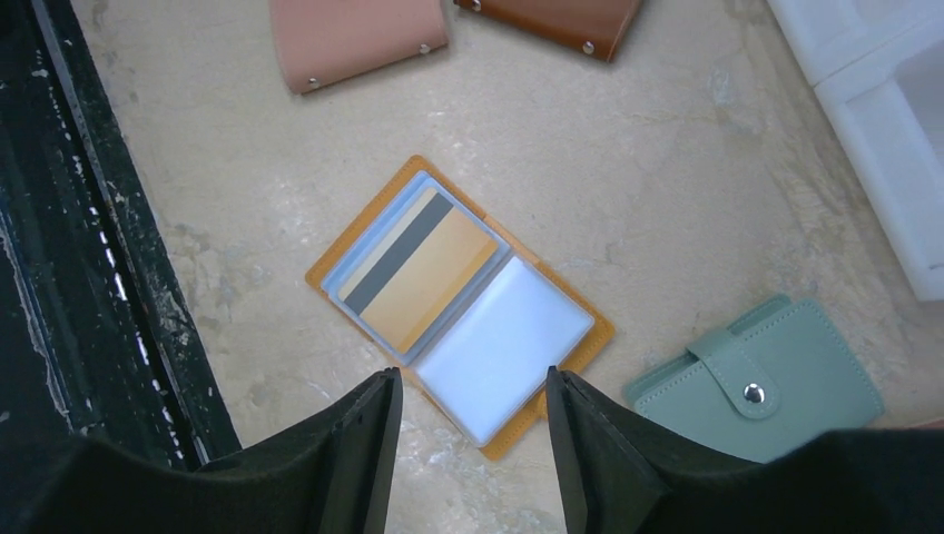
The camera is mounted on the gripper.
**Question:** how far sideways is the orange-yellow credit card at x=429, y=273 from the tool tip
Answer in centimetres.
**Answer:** 2.6cm left

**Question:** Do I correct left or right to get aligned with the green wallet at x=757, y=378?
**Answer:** right

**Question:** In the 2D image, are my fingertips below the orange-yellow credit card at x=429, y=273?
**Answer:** yes

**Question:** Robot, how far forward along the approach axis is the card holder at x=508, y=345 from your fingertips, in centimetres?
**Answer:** 8.6cm

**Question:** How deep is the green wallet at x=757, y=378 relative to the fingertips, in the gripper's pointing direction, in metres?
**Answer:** 0.054m

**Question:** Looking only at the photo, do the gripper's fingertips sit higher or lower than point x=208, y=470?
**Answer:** higher

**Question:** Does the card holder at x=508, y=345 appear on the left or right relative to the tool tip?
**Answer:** right

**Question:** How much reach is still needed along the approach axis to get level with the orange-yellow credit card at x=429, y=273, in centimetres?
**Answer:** 12.5cm

